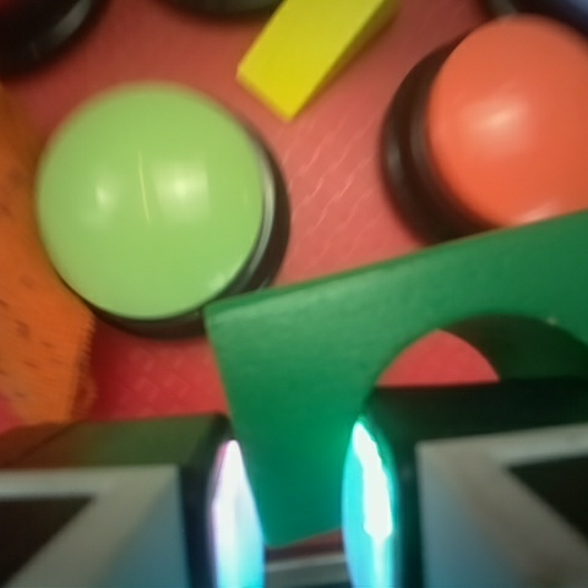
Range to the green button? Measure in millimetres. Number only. 116
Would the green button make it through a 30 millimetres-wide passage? No.
